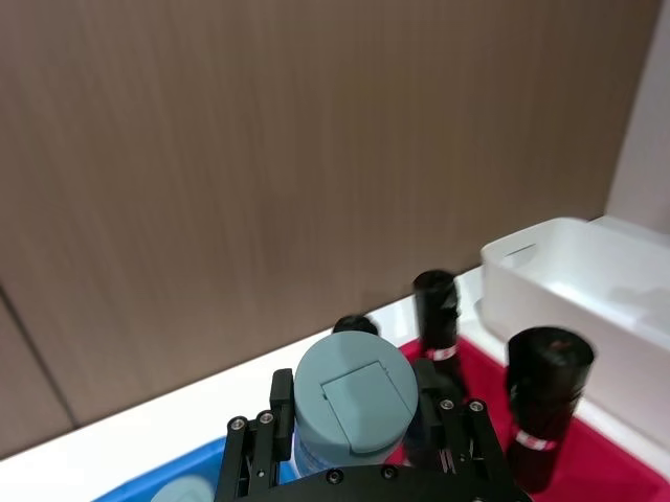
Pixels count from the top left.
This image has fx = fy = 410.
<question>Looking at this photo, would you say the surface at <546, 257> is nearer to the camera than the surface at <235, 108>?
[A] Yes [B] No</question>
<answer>B</answer>
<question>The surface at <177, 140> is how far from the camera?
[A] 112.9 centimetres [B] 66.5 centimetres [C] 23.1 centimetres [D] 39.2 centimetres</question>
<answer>D</answer>
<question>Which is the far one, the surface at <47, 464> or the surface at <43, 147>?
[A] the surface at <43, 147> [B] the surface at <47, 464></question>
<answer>B</answer>
